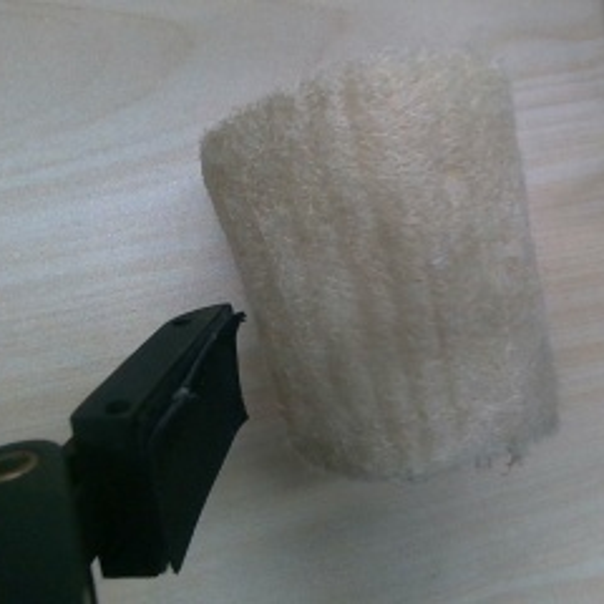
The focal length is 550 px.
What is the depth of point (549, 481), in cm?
16.8
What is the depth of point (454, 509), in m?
0.162
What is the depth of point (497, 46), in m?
0.162
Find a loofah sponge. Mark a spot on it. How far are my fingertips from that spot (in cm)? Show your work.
Where the fingertips would meet: pixel (424, 338), depth: about 11.4 cm
Loofah sponge: pixel (363, 167), depth: about 9.1 cm
Forward = object depth - fingertip depth = 9.1 - 11.4 = -2.3 cm
Right of the fingertips: about -1.2 cm
Down from the fingertips: about -3.0 cm
Total distance = sqrt(forward^2 + right^2 + down^2) = sqrt((-2.3)^2 + (-1.2)^2 + (-3.0)^2) = 4.0 cm
